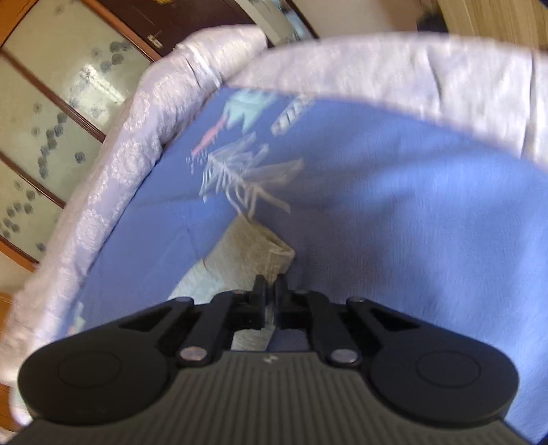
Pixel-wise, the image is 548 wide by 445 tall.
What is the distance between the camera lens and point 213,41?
455mm

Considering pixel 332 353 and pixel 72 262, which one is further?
pixel 72 262

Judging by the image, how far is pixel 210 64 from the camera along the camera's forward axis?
18.14 inches

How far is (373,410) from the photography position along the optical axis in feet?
0.123

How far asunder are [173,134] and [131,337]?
20.25 inches

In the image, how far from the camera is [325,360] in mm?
55

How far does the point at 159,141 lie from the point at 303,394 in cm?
53.6

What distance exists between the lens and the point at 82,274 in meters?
0.482

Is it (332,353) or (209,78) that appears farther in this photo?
(209,78)

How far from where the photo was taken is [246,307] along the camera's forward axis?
0.090 metres

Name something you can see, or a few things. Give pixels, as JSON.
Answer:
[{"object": "pants", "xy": [253, 253]}]

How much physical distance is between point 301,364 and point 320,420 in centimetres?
1.7

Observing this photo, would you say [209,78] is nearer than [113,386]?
No

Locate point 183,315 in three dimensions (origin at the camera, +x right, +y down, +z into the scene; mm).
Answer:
(-29, 30, 75)

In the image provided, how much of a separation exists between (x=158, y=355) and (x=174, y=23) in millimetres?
2107

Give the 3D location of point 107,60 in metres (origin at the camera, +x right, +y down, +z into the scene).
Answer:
(-1.130, -1.112, 1.183)

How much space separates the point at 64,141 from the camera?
1222 millimetres

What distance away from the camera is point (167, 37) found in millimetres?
1368
